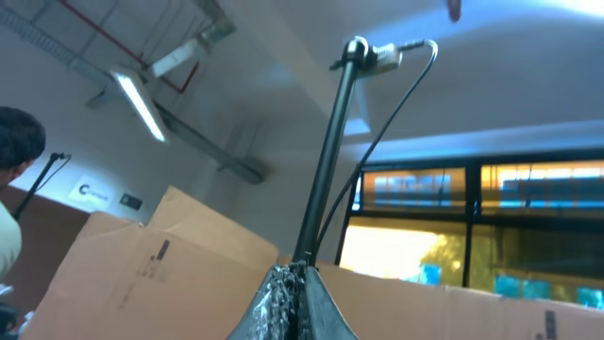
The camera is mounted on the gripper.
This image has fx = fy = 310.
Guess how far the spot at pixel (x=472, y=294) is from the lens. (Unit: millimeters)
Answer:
The spot at pixel (x=472, y=294) sits about 881 millimeters away.
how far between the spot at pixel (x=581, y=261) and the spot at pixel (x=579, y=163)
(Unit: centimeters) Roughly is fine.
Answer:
My estimate is 81 centimeters.
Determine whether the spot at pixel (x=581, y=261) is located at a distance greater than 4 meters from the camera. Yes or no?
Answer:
No.
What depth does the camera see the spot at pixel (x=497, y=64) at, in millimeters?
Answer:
2242 millimeters or so.
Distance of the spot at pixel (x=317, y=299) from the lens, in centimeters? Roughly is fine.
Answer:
Its depth is about 7 centimeters.
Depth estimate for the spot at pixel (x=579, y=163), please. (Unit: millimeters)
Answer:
I'd estimate 2541 millimeters.
